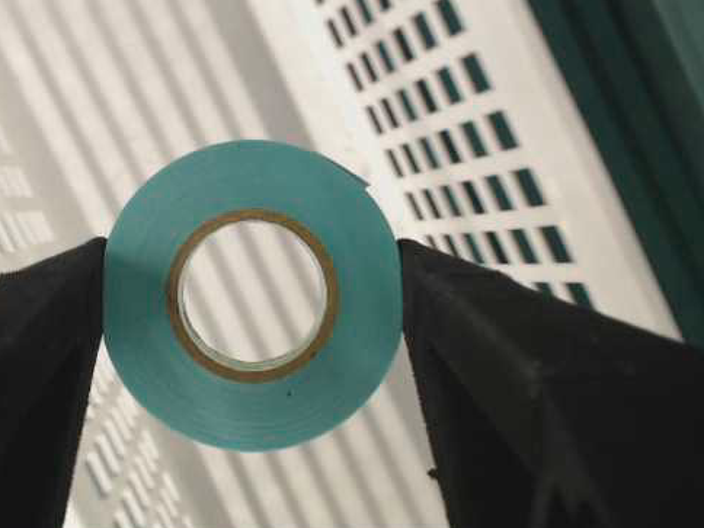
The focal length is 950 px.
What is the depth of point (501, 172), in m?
0.24
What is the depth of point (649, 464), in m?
0.08
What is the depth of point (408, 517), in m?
0.33
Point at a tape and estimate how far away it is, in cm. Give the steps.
Location: (255, 403)
Edge pixels: (253, 140), (253, 451)
Size in pixels = 451 - 140 = 311 px
Actual size ≈ 5.2 cm
Depth = focal length * actual size / size in pixels = 950 * 5.2 / 311 = 15.9 cm
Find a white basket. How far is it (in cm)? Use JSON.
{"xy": [66, 61], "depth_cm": 32.0}
